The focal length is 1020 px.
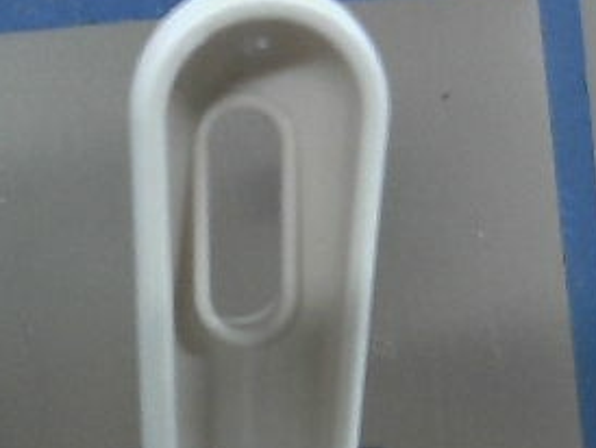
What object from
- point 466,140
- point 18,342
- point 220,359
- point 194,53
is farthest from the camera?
point 466,140

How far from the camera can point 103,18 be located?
0.727ft

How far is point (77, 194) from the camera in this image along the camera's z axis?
221 millimetres

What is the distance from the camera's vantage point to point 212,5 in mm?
122

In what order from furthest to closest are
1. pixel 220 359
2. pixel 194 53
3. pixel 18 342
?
pixel 18 342 > pixel 220 359 > pixel 194 53

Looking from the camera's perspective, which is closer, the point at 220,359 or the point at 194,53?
the point at 194,53

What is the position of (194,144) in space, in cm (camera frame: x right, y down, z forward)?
(-1.4, -1.1, 14.0)

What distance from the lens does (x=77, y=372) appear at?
0.22 m

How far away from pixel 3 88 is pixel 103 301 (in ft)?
0.17

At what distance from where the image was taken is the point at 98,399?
22.2 centimetres

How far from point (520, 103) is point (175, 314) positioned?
4.92 inches

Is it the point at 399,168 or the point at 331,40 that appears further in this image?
the point at 399,168

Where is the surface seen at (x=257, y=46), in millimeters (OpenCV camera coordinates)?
(-5, -22, 129)

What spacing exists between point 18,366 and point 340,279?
106mm

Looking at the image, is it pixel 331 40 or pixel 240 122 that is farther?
pixel 240 122

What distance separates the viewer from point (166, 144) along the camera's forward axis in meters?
0.13

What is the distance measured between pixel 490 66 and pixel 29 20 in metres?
0.10

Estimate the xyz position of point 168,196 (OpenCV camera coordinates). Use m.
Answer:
(-0.017, -0.003, 0.129)

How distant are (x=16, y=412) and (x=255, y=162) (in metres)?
0.08

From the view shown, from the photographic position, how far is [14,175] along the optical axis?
0.22 m

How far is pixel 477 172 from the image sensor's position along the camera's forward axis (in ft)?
0.79

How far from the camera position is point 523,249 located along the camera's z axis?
0.24 meters

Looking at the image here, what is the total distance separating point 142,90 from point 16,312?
11.1 cm
